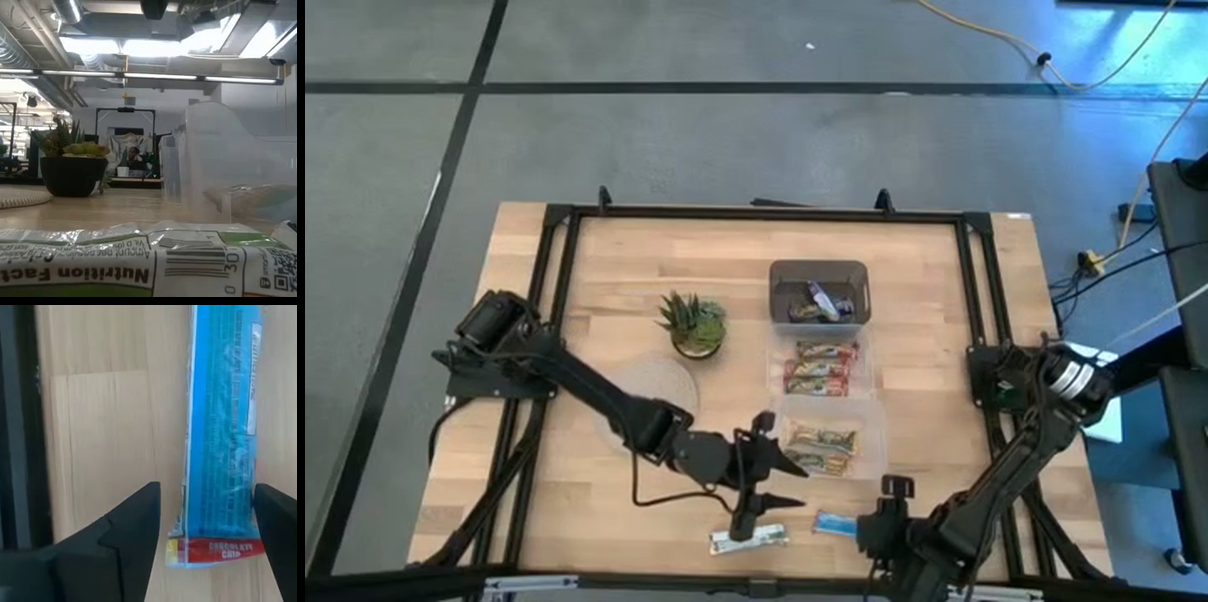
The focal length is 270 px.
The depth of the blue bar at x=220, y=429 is four inches.
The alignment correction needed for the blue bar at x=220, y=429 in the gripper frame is zero inches to the right and one inch up.
